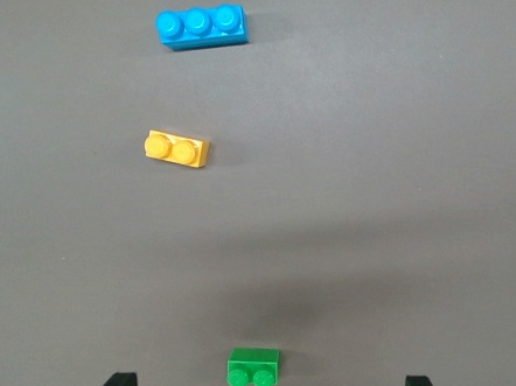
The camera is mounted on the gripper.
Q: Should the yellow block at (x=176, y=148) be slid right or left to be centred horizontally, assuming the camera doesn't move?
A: right
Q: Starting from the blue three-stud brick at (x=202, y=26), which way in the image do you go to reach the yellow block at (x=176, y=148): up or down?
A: down
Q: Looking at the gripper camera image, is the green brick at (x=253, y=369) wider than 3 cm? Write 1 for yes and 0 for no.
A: 1
